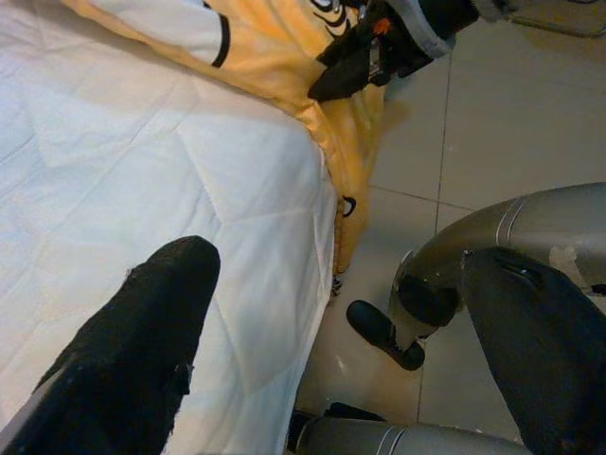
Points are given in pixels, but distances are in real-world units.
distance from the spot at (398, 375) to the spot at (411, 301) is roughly 301 millimeters
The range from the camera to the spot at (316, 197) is 346 millimeters.
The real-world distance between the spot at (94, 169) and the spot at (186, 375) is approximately 247 millimeters.
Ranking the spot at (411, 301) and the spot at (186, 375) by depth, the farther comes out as the spot at (411, 301).
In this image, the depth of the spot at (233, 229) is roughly 280 millimeters.
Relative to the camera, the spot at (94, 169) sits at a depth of 277 millimeters.
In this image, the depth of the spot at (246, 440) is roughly 249 millimeters.
